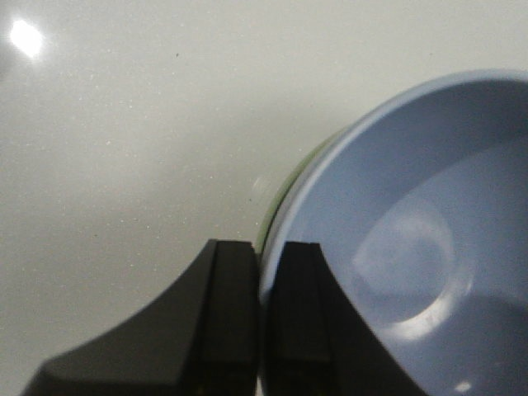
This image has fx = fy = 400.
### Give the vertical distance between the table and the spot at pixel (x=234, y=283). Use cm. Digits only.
10.9

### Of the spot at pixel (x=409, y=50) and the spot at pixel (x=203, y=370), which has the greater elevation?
spot at pixel (x=203, y=370)

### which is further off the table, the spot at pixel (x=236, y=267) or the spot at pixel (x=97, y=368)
spot at pixel (x=97, y=368)

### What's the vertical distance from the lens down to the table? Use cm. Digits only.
20.4

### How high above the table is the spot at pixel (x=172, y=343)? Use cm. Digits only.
13.5

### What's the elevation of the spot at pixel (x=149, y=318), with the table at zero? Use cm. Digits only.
12.7

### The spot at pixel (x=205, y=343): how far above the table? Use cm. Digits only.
12.8

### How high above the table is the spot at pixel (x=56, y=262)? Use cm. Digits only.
0.0

